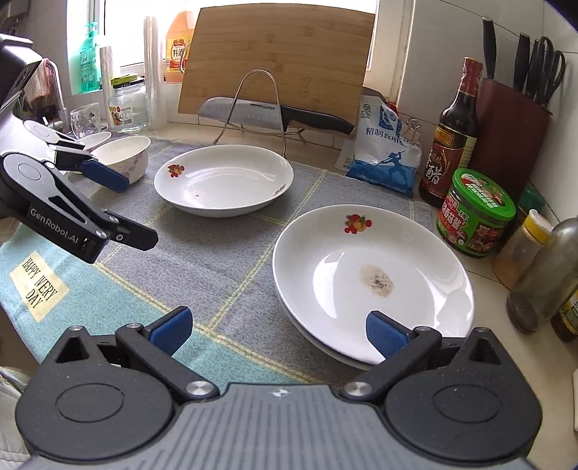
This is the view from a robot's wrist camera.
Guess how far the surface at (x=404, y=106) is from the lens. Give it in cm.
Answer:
about 40.0 centimetres
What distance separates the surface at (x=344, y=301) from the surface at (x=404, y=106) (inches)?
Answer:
about 15.3 inches
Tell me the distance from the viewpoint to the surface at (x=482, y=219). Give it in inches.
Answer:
about 10.1 inches
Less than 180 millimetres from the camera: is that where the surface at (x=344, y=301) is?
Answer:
nope
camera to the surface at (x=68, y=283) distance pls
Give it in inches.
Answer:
about 8.5 inches
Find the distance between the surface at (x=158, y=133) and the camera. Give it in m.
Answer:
about 0.536 metres
